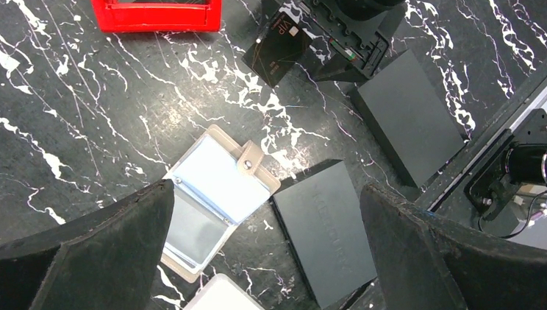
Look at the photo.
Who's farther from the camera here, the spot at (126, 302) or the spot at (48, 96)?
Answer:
The spot at (48, 96)
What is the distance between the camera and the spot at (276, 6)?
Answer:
0.292 metres
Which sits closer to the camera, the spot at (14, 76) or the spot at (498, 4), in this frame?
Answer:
The spot at (14, 76)
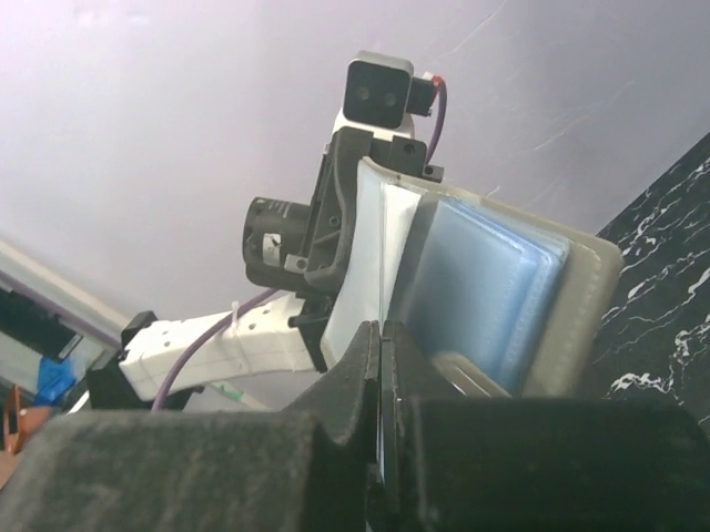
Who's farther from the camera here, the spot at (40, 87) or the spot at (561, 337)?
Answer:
The spot at (40, 87)
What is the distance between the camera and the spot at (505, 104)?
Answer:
0.672 metres
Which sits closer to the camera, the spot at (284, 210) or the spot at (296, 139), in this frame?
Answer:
The spot at (284, 210)
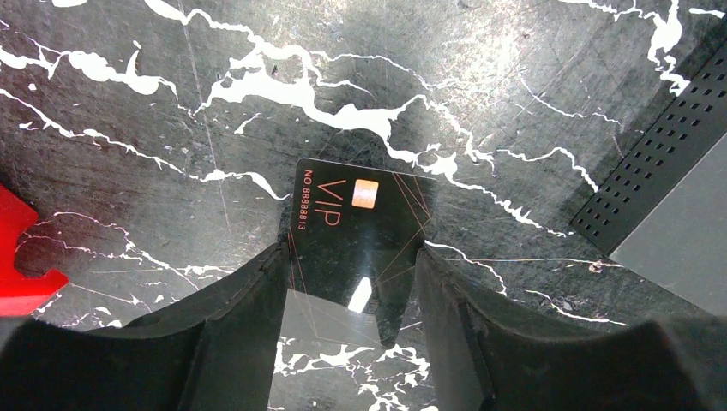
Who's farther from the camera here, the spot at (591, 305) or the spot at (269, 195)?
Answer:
The spot at (591, 305)
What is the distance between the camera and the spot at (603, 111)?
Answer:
0.128 metres
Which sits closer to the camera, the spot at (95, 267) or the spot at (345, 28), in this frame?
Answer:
The spot at (345, 28)
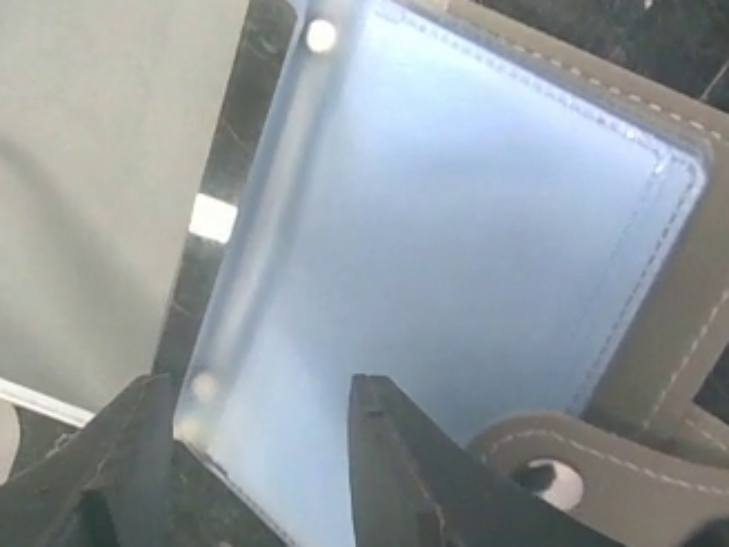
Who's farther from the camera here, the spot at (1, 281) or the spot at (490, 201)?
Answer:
The spot at (1, 281)
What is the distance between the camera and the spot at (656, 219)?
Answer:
0.136 metres
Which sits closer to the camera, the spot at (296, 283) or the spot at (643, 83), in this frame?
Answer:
The spot at (643, 83)
